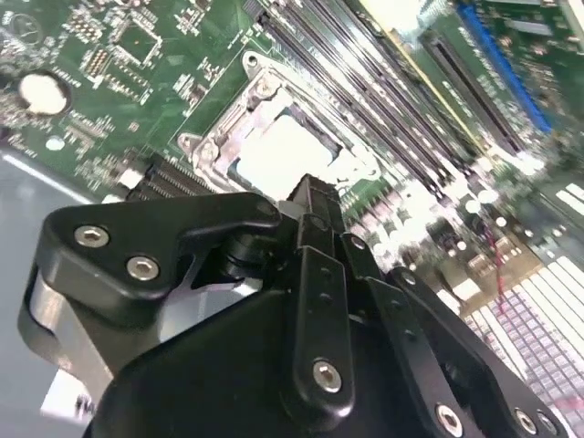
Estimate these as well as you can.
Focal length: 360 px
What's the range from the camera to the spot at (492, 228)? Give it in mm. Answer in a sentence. The camera is 247 millimetres from the spot at (492, 228).
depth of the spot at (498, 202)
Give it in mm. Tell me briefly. Somewhere near 244 millimetres.
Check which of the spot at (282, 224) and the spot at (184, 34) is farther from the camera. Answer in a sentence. The farther one is the spot at (184, 34).
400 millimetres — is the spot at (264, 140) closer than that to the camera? Yes
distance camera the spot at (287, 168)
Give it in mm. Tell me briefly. Approximately 208 millimetres.
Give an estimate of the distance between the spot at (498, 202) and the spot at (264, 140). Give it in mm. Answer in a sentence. I'd say 166 millimetres.
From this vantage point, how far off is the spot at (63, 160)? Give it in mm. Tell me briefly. About 202 millimetres from the camera.
